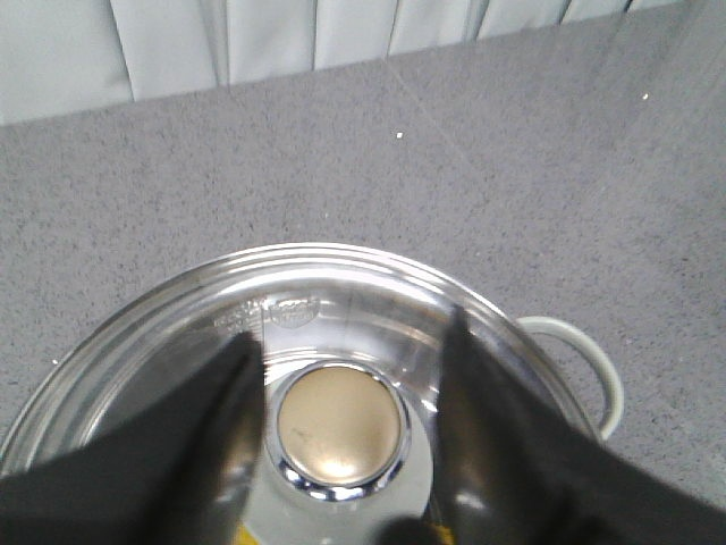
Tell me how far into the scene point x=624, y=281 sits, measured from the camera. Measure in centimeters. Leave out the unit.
48.3
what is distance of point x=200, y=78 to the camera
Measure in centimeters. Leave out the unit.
57.5
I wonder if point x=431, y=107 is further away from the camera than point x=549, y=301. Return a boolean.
True
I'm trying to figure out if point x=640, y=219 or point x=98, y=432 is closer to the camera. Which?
point x=98, y=432
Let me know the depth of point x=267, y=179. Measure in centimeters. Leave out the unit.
51.5
